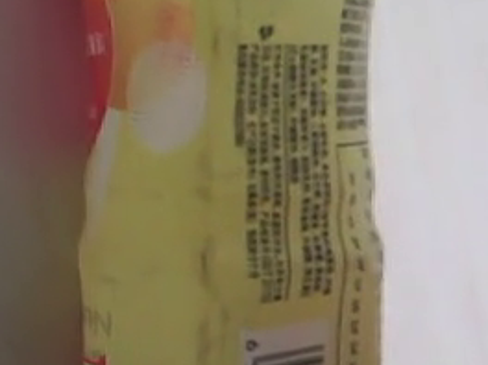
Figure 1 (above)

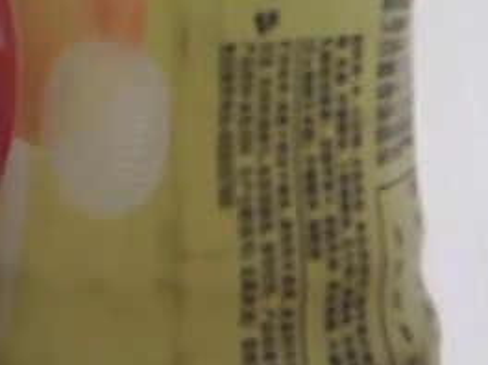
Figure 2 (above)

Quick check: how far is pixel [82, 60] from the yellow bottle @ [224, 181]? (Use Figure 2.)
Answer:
2.1 cm or so.
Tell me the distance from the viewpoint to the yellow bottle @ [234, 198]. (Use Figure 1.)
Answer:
About 16.1 cm from the camera.
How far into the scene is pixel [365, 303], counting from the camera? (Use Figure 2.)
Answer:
I'd say 10.9 cm.
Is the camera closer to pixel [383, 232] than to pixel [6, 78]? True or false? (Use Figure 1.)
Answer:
False
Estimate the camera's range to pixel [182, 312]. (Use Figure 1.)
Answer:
16.2 cm.
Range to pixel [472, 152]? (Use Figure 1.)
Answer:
37.9 cm from the camera.
